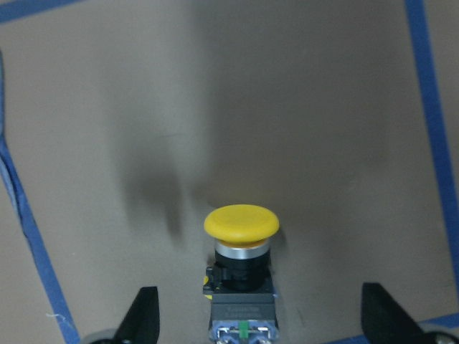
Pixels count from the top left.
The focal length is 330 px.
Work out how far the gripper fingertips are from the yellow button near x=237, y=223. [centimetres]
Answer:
3.4 centimeters.
